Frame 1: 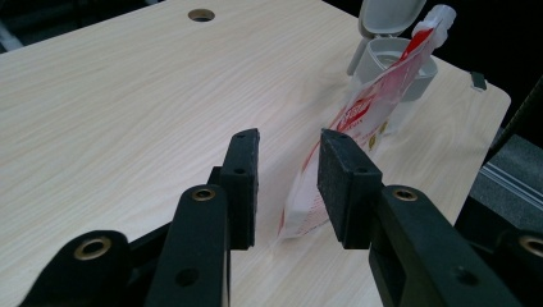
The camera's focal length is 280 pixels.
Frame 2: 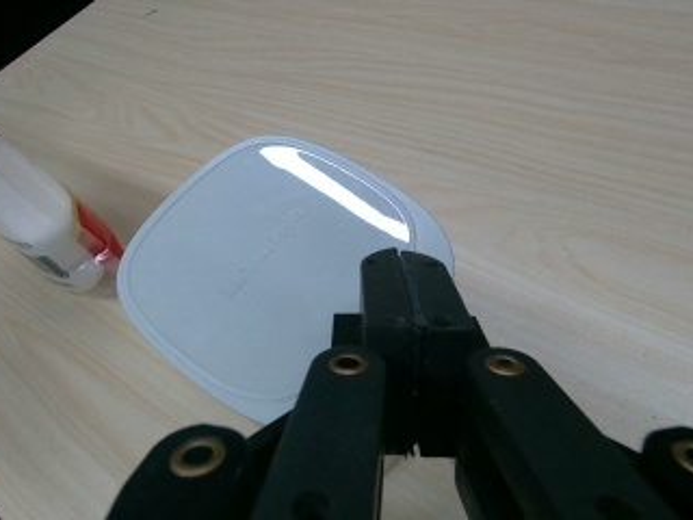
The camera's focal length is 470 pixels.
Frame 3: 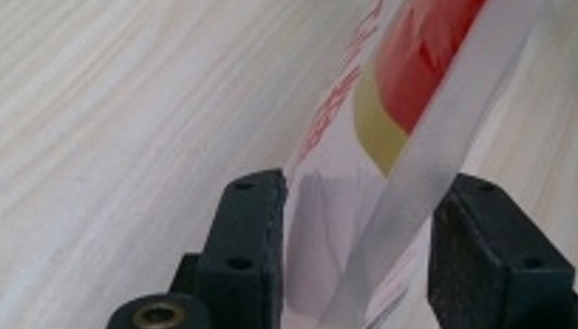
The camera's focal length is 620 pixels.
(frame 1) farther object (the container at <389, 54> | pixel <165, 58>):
Pixel <165, 58>.
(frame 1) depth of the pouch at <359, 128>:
0.168m.
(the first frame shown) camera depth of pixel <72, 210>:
0.274m.
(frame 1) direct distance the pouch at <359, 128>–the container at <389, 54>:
0.225m.
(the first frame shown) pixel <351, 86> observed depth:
0.370m.
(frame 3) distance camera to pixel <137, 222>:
0.232m.
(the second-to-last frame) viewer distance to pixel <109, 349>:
0.273m.
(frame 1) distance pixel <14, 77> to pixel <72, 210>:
0.238m.
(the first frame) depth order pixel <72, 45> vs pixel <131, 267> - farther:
Pixel <72, 45>.
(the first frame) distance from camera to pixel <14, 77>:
0.372m.
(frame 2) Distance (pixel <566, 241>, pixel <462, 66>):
0.169m.
